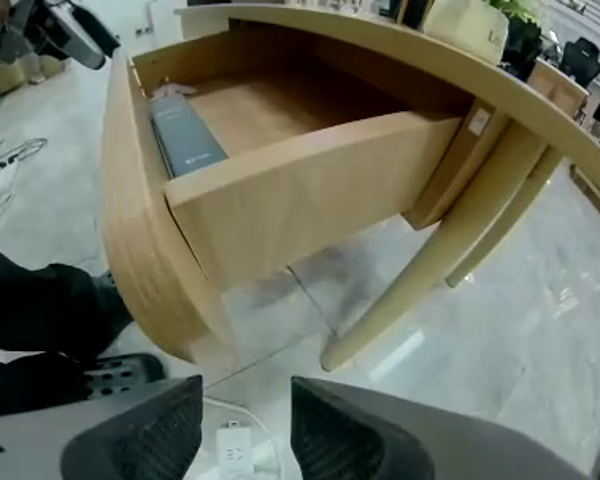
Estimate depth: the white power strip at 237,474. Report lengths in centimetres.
24.9 cm
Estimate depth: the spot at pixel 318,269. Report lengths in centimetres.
55.7 cm
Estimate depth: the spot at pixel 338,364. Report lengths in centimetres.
39.1 cm
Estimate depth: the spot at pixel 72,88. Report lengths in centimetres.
123.4 cm
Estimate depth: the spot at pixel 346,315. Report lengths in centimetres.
50.0 cm
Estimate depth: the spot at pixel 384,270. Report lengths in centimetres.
58.8 cm
